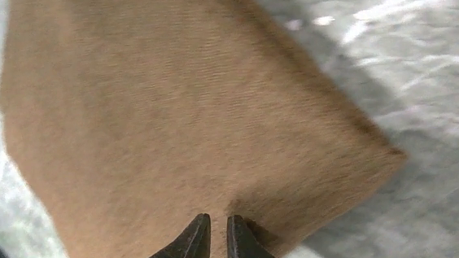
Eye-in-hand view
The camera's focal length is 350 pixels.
| fingertip distance (the brown napkin at x=179, y=118) | 5 centimeters. |
